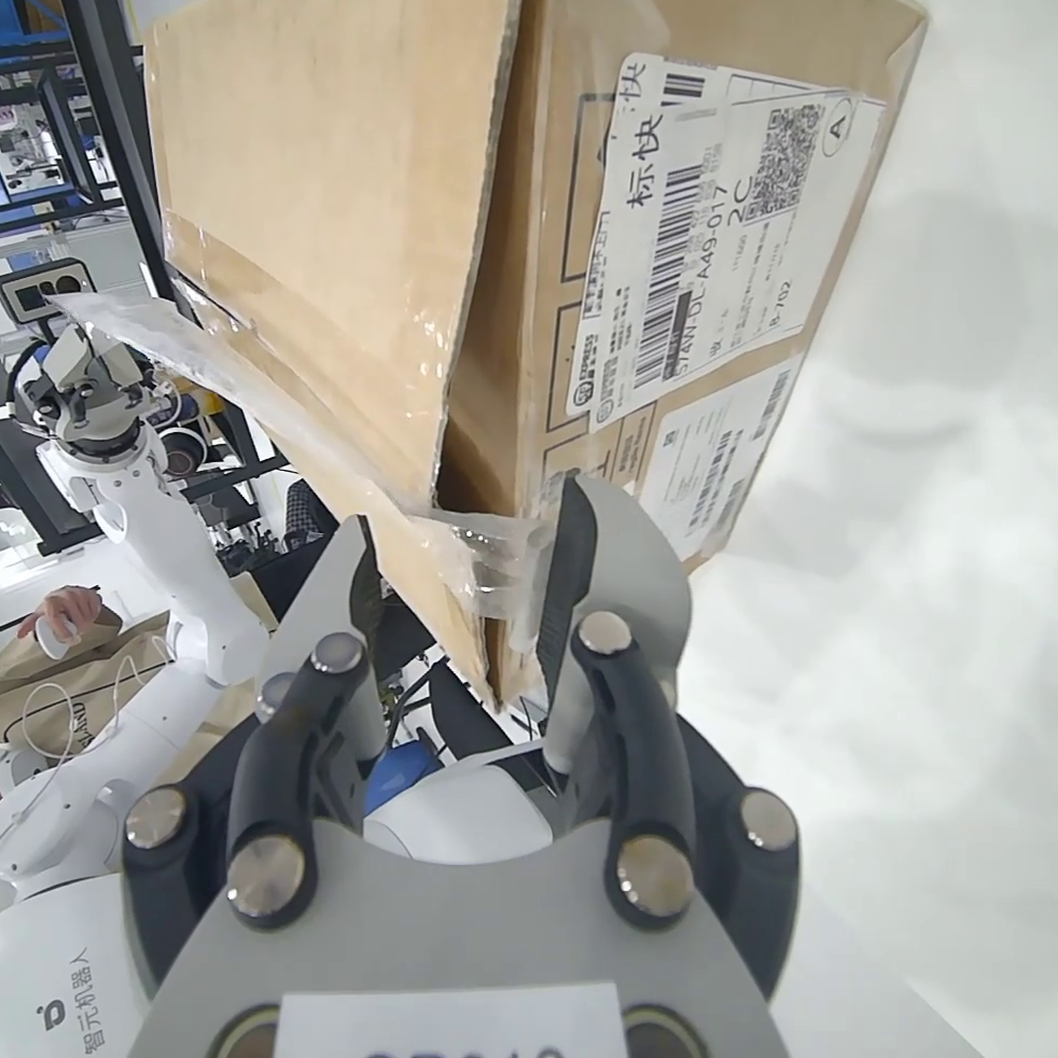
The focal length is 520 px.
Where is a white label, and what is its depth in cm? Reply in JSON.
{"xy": [570, 1024], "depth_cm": 4.6}
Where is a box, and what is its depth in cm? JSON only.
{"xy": [513, 206], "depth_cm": 10.1}
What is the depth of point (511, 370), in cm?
12.3
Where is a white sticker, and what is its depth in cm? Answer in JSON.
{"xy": [733, 175], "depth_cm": 12.6}
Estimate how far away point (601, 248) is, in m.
0.113
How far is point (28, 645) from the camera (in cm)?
93.0
